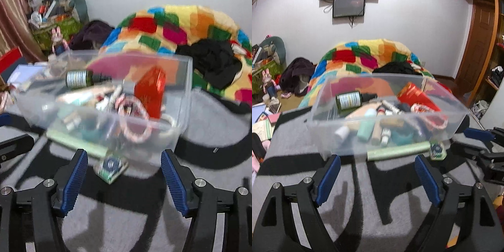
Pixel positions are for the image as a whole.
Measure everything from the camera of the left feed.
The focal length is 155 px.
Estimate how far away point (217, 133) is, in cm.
19.5
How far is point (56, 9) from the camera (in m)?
1.417
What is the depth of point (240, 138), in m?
0.179
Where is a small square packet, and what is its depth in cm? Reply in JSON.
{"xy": [111, 169], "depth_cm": 16.6}
